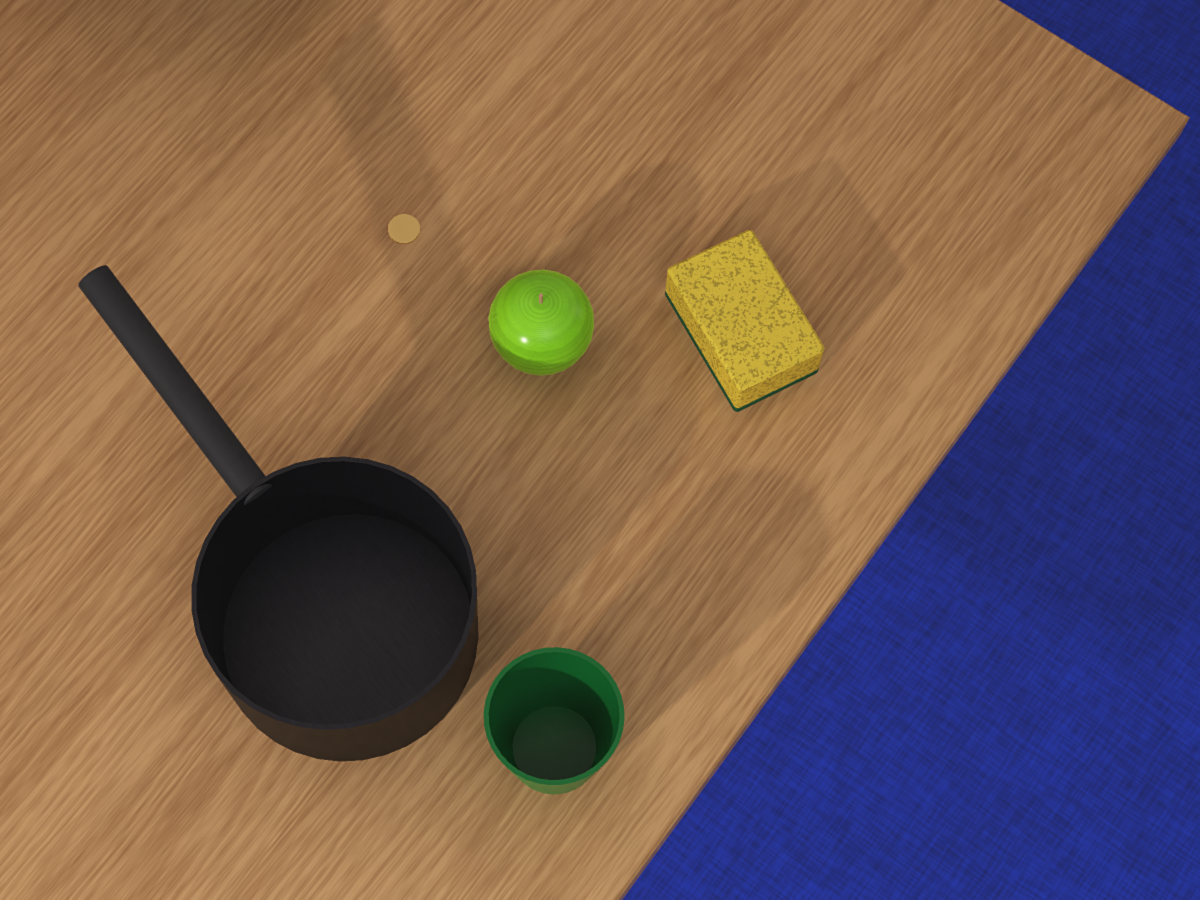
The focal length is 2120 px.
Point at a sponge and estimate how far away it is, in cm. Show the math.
Pixel: (743, 320)
Edges: (703, 251), (784, 388)
Size in the image = sqrt((784 - 703)**2 + (388 - 251)**2) = 159 px
True size ~ 10.6 cm
Depth = focal length * true size / size in the image = 2120 * 10.6 / 159 = 141.3 cm
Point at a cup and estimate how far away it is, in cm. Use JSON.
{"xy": [554, 718], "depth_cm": 133.0}
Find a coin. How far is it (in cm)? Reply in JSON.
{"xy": [403, 229], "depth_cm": 145.3}
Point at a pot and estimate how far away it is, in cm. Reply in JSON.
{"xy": [318, 579], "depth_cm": 136.0}
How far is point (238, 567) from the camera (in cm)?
134.6
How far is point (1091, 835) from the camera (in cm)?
208.8
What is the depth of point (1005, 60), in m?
1.512
